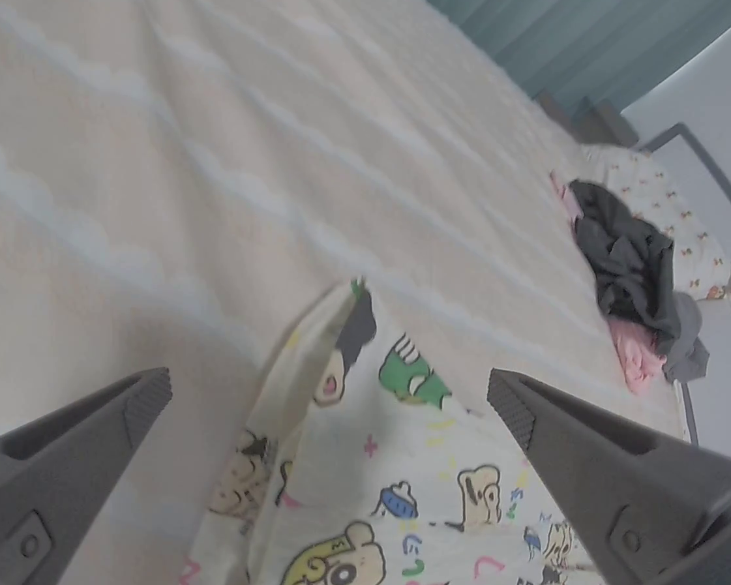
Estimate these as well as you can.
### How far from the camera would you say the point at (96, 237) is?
107 mm.

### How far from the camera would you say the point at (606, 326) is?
488 mm.

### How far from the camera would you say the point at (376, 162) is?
249 mm.

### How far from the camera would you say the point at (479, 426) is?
187 mm.

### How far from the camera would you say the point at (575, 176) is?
802 mm.

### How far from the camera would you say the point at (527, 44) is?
1091 mm.

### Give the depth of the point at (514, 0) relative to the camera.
938 mm.

